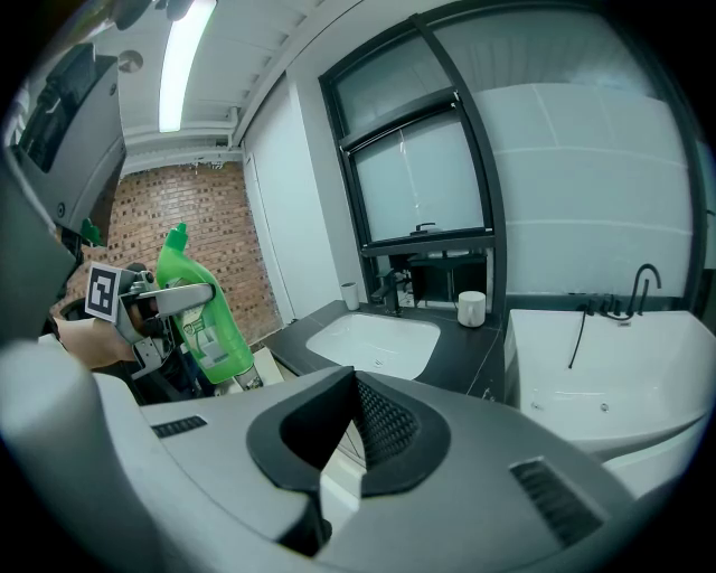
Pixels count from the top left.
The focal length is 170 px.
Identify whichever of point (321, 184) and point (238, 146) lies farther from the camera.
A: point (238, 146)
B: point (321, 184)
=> A
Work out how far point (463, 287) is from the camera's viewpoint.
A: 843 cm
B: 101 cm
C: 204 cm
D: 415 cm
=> B
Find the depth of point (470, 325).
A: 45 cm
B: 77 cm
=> A
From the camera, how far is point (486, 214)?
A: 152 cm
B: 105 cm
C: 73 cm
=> C
